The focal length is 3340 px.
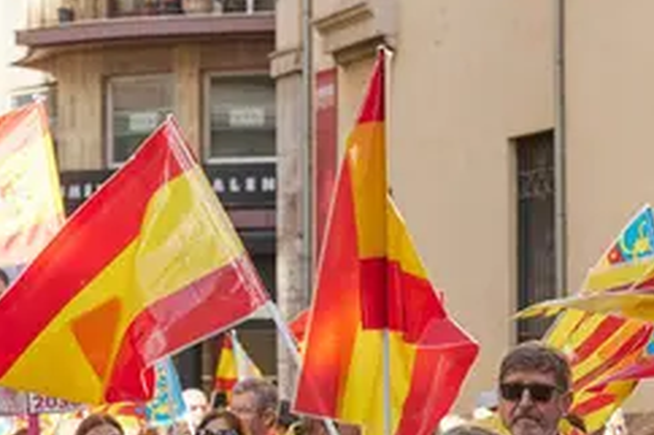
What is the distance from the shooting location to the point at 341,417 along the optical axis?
28.3 ft

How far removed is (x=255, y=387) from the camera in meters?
13.0

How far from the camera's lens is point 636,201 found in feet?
74.0

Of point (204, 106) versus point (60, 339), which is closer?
point (60, 339)

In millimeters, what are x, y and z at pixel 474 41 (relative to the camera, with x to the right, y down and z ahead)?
(1151, -1372, 26055)

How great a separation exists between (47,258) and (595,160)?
12964mm

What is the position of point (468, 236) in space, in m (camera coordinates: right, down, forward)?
(1.13, 0.15, 26.48)

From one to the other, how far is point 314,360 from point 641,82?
46.5 ft

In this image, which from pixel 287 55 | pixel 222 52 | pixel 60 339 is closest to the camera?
pixel 60 339

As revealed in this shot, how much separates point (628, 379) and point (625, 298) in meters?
4.79

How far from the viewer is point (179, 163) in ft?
35.4

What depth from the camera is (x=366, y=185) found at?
862 centimetres

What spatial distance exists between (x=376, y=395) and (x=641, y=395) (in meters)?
14.1

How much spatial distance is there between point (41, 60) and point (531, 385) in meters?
36.6

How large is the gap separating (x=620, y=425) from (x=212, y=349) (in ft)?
76.9

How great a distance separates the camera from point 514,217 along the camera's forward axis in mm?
25521

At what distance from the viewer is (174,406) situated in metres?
20.8

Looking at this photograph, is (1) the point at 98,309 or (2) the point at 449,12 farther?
(2) the point at 449,12

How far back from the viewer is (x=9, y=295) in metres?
10.8

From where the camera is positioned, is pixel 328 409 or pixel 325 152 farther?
pixel 325 152

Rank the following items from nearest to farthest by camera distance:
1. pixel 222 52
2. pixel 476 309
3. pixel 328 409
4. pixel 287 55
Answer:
pixel 328 409
pixel 476 309
pixel 287 55
pixel 222 52

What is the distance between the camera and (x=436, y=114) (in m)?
27.2

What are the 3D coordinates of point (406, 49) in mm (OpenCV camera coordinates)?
(664, -1395, 27781)
